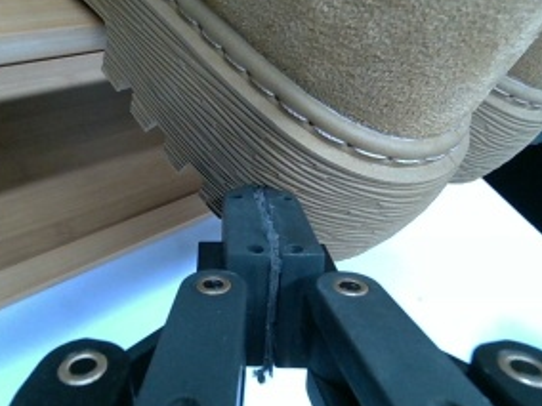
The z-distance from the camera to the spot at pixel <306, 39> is 11.2 cm.
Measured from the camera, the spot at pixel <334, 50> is 11.2 cm away.
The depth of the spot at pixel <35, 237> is 26.7 cm.
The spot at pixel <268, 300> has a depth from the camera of 8.5 cm.
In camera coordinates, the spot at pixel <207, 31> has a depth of 12.1 cm.
